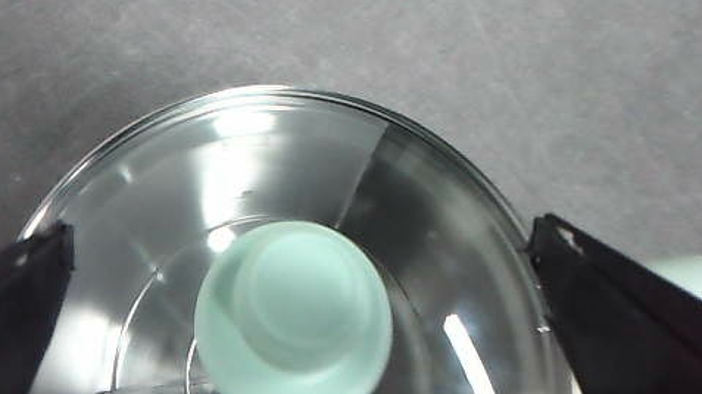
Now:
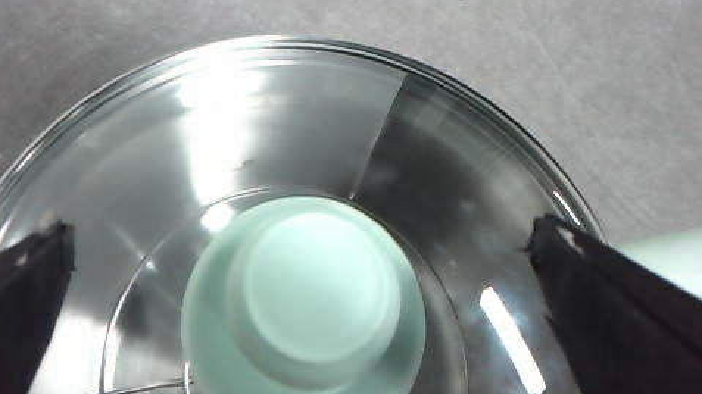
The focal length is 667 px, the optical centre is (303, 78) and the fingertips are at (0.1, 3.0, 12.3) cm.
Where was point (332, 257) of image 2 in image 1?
[321, 267]
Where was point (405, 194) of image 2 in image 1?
[382, 225]
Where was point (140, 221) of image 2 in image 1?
[155, 237]
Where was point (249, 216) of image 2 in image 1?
[250, 236]
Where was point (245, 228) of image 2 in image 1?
[247, 244]
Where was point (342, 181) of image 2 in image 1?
[329, 211]
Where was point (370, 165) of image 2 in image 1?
[354, 198]
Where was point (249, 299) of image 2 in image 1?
[253, 295]
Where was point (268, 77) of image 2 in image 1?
[269, 119]
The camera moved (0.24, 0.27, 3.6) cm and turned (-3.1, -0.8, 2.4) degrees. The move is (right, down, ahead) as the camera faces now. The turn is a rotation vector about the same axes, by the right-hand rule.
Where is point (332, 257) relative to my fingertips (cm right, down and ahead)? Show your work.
In image 1: (321, 267)
Lens distortion: small
With the camera's turn undone = (321, 267) rotated by (3.1, 0.8, -2.4) degrees = (337, 228)
Disparity in y = 228 - 257 = -29 px
Pixels from centre = 228 - 78 = 150 px
Depth = (focal length · move down - pixels from centre · move ahead) / disparity = (667 · 0.27 - 150 · 3.6) / (-29) = (180.09 - 540) / (-29) = -359.91 / (-29) = 12.4 cm
Right of the camera = (x - centre x) · depth / focal length = (332 - 303) · 12.4 / 667 = 0.5 cm
Down from the camera = (y - centre y) · depth / focal length = (257 - 78) · 12.4 / 667 = 3.3 cm
From the fingertips = (right, down, depth) - fingertips = (0.5, 3.3, 12.4) - (0.1, 3.0, 12.3) = (0.4, 0.3, 0.1) cm
Would closing now pinch that exact spot? yes
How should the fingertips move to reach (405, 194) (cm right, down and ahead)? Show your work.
In image 1: (382, 225)
Lens distortion: small
With the camera's turn undone = (382, 225) rotated by (3.1, 0.8, -2.4) degrees = (396, 184)
Disparity in y = 184 - 194 = -10 px
Pixels from centre = 184 - 78 = 106 px
Depth = (focal length · move down - pixels from centre · move ahead) / disparity = (667 · 0.27 - 106 · 3.6) / (-10) = (180.09 - 381.6) / (-10) = -201.51 / (-10) = 20.2 cm
Right of the camera = (x - centre x) · depth / focal length = (405 - 303) · 20.2 / 667 = 3.1 cm
Down from the camera = (y - centre y) · depth / focal length = (194 - 78) · 20.2 / 667 = 3.5 cm
From the fingertips = (right, down, depth) - fingertips = (3.1, 3.5, 20.2) - (0.1, 3.0, 12.3) = (3.0, 0.5, 7.9) cm
Would closing now pinch that exact spot? no
